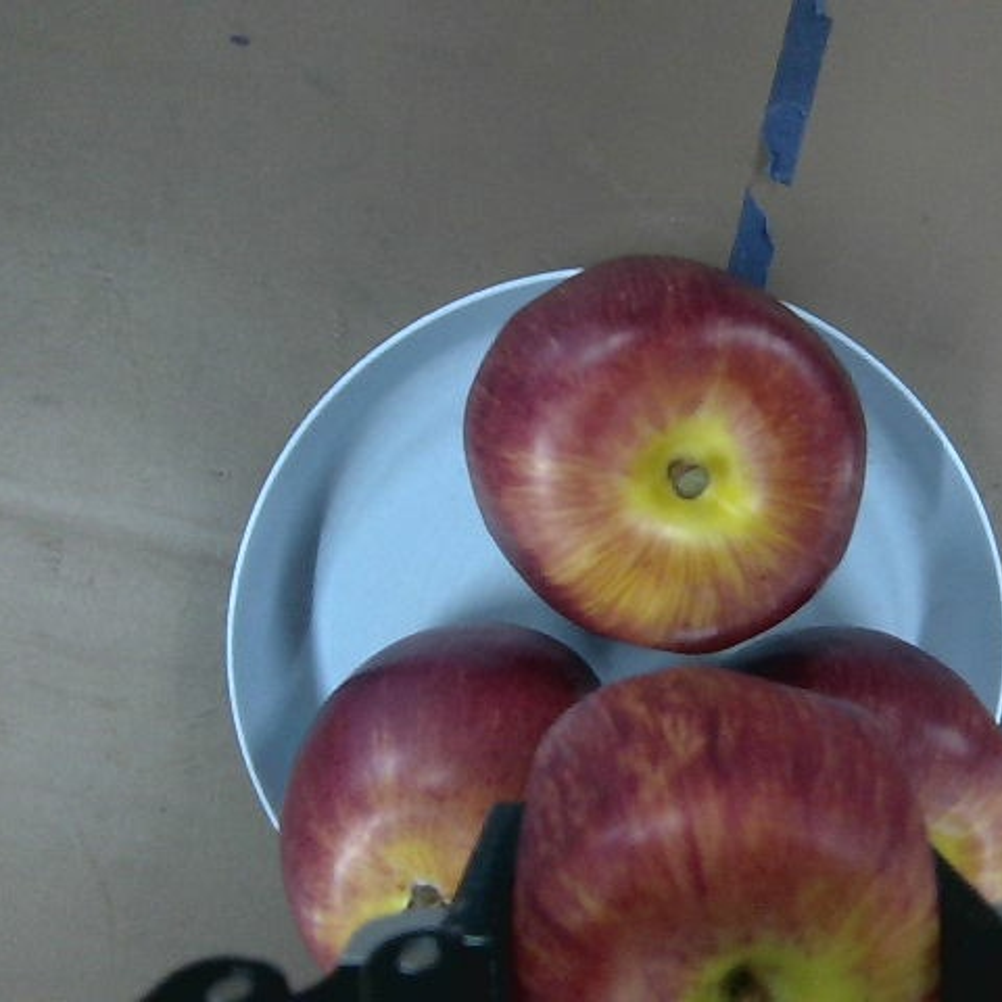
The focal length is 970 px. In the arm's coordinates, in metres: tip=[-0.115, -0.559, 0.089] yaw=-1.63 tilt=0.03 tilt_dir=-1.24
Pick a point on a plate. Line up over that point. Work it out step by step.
Plate: pixel (364, 552)
Going straight down, the gripper lands at: (661, 699)
Error right in the picture ≈ -0.073 m
Error up in the picture ≈ 0.041 m
Picture right, in the arm's axes = (cos(yaw), sin(yaw)) = (cos(-1.63), sin(-1.63)) = (-0.059, -0.998)
Picture up, in the arm's axes = (-sin(yaw), cos(yaw)) = (0.998, -0.059)
Move = error right × picture right + error up × picture up = -0.073 × (-0.059, -0.998) + 0.041 × (0.998, -0.059) = (0.045, 0.070) m
Goal = tip + move = (-0.115, -0.559) + (0.045, 0.070) = (-0.070, -0.489) m
Distance to move = √(0.045² + 0.070²) = 0.083 m
Lined up to begin with (within 0.02 m)? 0.083 ≥ 0.02, so no
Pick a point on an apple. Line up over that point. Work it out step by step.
Apple: pixel (666, 426)
Going straight down, the gripper lands at: (661, 699)
Error right in the picture ≈ -0.002 m
Error up in the picture ≈ 0.070 m
Picture right, in the arm's axes = (cos(yaw), sin(yaw)) = (cos(-1.63), sin(-1.63)) = (-0.059, -0.998)
Picture up, in the arm's axes = (-sin(yaw), cos(yaw)) = (0.998, -0.059)
Move = error right × picture right + error up × picture up = -0.002 × (-0.059, -0.998) + 0.070 × (0.998, -0.059) = (0.070, -0.002) m
Goal = tip + move = (-0.115, -0.559) + (0.070, -0.002) = (-0.045, -0.561) m
Distance to move = √(0.070² + (-0.002)²) = 0.070 m
Lined up to begin with (within 0.02 m)? 0.070 ≥ 0.02, so no
